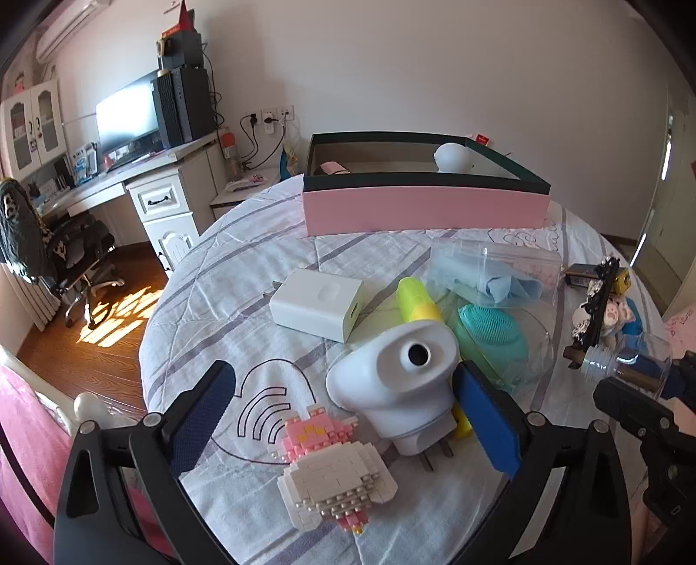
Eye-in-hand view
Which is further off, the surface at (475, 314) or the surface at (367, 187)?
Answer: the surface at (367, 187)
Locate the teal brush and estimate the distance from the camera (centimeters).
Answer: (487, 326), 12.7 centimeters
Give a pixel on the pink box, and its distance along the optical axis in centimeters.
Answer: (426, 209), 24.4 centimeters
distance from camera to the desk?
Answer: 77.8 centimeters
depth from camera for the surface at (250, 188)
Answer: 111.2 centimeters
